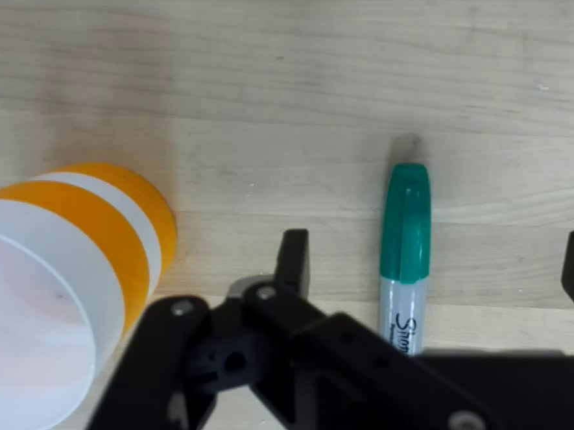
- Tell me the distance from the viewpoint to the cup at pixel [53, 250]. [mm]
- 138 mm
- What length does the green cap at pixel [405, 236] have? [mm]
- 53 mm
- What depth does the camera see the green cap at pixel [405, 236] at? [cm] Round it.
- 21 cm
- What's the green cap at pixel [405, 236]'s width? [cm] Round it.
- 2 cm
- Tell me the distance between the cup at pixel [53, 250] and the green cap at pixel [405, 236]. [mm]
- 130 mm
